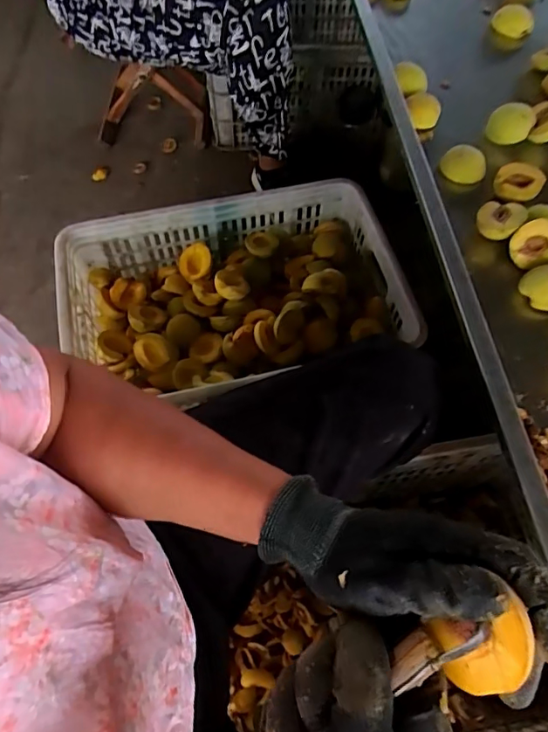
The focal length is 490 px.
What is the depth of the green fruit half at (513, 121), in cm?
70.2
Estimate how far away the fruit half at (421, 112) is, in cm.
72.6
